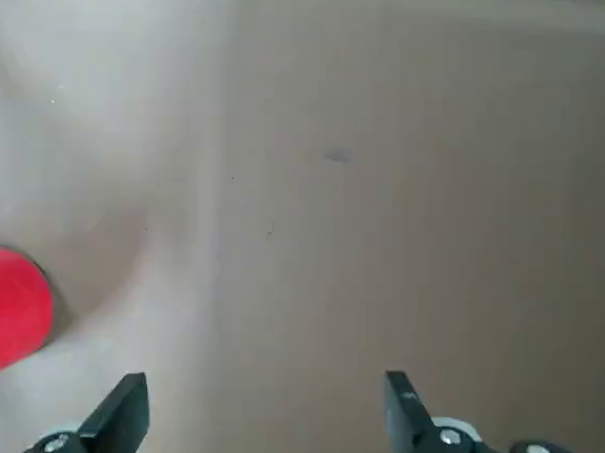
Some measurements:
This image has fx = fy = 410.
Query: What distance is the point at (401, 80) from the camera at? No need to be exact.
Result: 624 mm
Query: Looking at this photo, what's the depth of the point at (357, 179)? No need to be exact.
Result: 629 mm
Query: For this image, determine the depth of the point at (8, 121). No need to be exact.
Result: 617 mm
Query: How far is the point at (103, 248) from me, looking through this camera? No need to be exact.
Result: 627 mm
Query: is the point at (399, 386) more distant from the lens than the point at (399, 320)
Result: no
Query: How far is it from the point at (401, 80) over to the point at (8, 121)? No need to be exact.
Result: 608 mm
